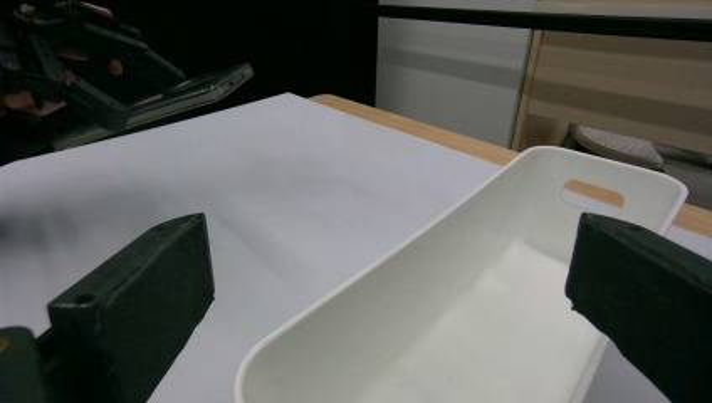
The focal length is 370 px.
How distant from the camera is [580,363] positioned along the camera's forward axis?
0.740 ft

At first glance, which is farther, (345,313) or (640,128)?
(640,128)

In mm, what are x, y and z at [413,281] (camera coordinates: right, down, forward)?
(34, 46, 210)

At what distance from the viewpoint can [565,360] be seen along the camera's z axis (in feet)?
0.76

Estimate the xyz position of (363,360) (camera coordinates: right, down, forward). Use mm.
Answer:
(5, 88, 201)

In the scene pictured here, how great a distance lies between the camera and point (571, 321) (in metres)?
0.26

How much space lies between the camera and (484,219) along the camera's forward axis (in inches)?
10.10

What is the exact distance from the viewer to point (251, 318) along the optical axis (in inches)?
10.58

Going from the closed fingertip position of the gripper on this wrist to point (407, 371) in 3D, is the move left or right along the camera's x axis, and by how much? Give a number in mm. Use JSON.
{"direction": "right", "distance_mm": 24}

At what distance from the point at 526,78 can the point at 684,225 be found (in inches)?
48.32

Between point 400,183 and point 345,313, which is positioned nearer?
point 345,313

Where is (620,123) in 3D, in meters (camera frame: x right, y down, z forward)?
(0.923, -0.270, 1.259)

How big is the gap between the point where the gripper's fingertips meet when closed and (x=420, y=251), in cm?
9.7

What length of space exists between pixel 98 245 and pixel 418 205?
1.048 ft

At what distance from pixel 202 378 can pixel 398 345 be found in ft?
0.41

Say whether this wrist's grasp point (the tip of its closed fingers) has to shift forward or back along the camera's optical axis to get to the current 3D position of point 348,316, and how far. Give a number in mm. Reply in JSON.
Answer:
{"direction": "forward", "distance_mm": 62}

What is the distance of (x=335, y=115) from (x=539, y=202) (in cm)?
42.7

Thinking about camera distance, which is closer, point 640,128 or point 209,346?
point 209,346

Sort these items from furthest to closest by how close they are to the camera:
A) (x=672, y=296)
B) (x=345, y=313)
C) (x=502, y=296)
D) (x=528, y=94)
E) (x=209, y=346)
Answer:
(x=528, y=94) > (x=502, y=296) > (x=209, y=346) > (x=345, y=313) > (x=672, y=296)

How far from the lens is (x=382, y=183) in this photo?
432 mm

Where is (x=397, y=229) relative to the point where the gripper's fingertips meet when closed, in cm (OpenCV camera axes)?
(3.2, 2.1, 24.4)

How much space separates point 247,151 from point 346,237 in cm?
25.4

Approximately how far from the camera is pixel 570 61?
130.2 cm

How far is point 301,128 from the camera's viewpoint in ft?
1.96

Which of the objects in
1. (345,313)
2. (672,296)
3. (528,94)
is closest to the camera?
(672,296)

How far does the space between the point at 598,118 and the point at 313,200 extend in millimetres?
1319

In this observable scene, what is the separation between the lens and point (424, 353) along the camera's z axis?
0.24 metres
